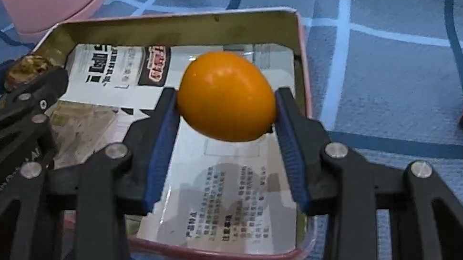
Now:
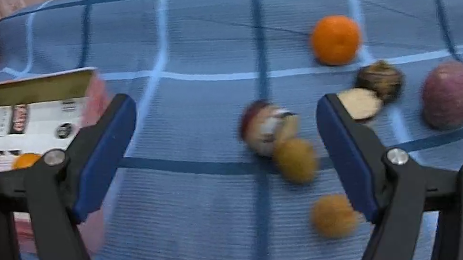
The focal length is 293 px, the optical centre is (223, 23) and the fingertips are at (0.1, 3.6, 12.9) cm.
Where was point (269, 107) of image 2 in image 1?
out of view
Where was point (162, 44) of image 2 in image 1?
out of view
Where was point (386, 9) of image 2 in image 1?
out of view
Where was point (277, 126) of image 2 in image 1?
out of view
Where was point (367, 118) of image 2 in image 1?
out of view
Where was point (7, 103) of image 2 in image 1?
[134, 42]
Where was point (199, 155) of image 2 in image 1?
[414, 133]
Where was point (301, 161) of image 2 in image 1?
out of view
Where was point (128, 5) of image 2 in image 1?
out of view
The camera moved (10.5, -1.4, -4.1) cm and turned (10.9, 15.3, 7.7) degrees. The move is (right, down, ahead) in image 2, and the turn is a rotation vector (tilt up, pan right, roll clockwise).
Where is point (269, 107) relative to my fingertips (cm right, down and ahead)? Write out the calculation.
Same point in image 1: out of view, so can't triangulate
Depth by eye: about 18.9 cm
Right of the camera: about 3.1 cm
Down from the camera: about 5.7 cm
Offset = (right, down, depth) - fingertips = (3.1, 5.7, 18.9) - (0.1, 3.6, 12.9) = (3.0, 2.1, 6.0) cm
Would closing now pinch that exact spot? no
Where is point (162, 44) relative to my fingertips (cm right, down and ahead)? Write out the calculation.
Same point in image 1: out of view, so can't triangulate
Depth by eye: about 31.6 cm
Right of the camera = (x - centre x) * depth / focal length = (162 - 223) * 31.6 / 293 = -6.6 cm
Down from the camera = (y - centre y) * depth / focal length = (44 - 23) * 31.6 / 293 = 2.3 cm
Offset = (right, down, depth) - fingertips = (-6.6, 2.3, 31.6) - (0.1, 3.6, 12.9) = (-6.7, -1.3, 18.7) cm
Would closing now pinch that exact spot? no
